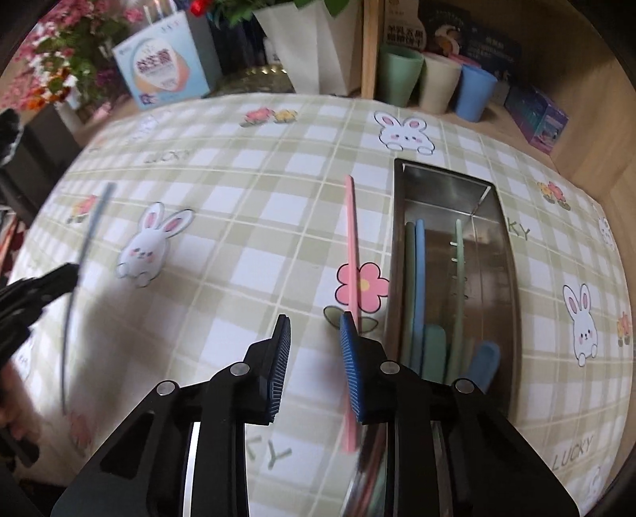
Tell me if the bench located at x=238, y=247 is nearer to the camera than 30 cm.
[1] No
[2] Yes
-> 2
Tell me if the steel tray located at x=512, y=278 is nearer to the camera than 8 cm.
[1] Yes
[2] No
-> 2
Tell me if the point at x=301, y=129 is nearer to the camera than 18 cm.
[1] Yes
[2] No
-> 2
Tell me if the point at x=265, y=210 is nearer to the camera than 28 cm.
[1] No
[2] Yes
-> 2
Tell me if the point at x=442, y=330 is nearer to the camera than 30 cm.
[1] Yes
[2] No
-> 1
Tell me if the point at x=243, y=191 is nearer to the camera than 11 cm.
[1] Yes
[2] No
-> 2
